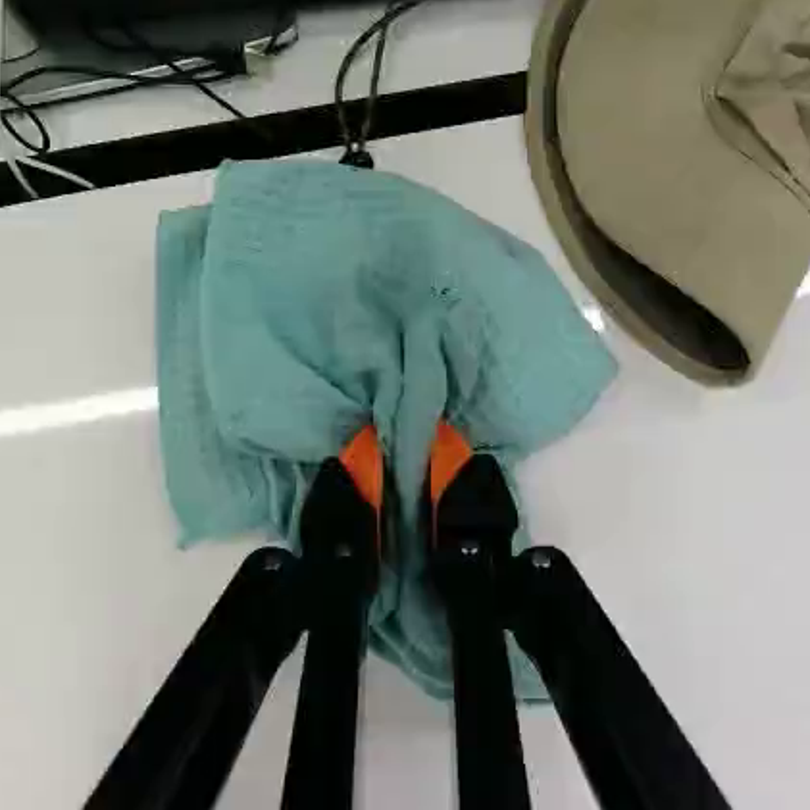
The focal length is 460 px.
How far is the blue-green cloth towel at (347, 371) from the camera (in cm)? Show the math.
Real size ≈ 15.0 cm
Edges: (269, 527), (438, 194)
Size in the image = √((438 − 269)² + (527 − 194)²) = 373 px
Distance from the camera = focal length × real size / size in the image = 460 × 15.0 / 373 = 18.5 cm
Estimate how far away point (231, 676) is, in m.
0.10
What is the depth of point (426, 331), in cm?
16.8
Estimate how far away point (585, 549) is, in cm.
19.8
